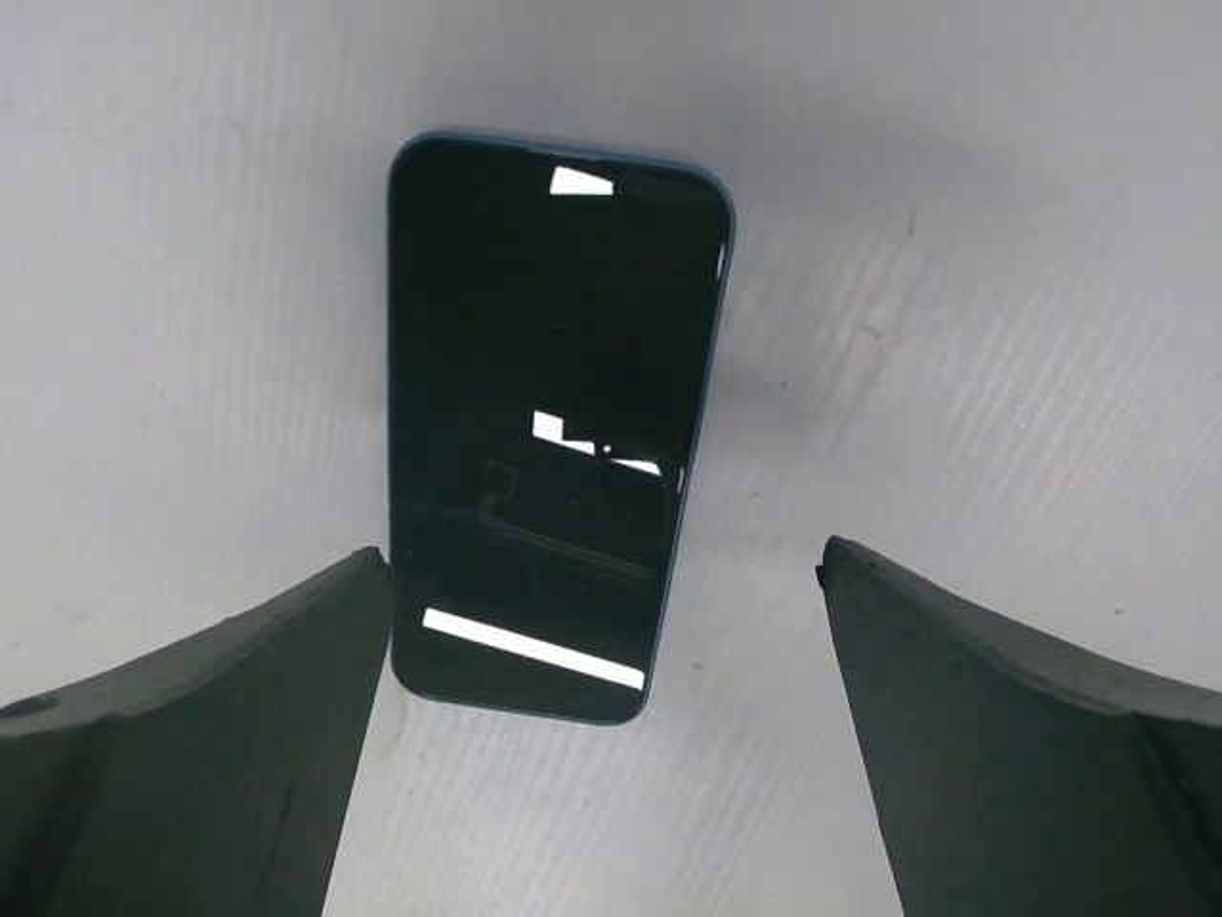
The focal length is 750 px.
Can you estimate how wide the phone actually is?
Around 0.070 meters

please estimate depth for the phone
Around 0.155 meters

